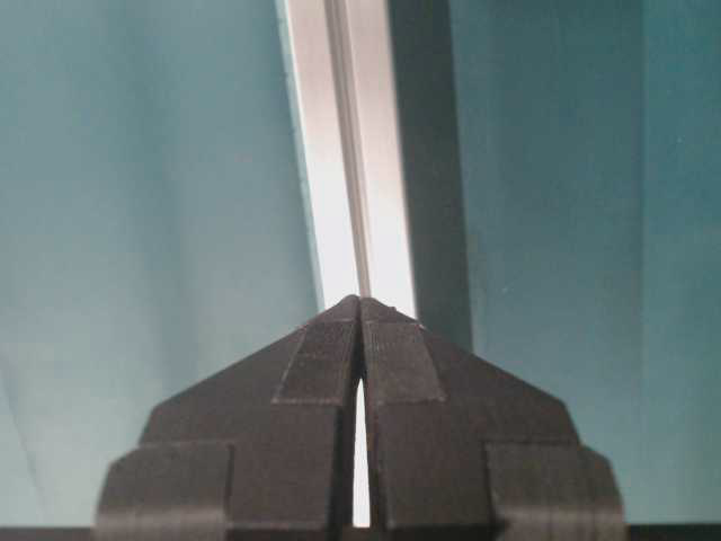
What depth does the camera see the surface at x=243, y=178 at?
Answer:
Approximately 27.7 centimetres.
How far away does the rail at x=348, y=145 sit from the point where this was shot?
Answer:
22.5 centimetres from the camera.
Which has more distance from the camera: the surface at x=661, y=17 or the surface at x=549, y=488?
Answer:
The surface at x=661, y=17 is further away.
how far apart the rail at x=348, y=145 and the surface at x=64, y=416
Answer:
They're about 18.2 centimetres apart.
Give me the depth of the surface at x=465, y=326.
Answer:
Its depth is about 29.3 centimetres.
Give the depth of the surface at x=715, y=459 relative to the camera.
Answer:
Around 30.9 centimetres.
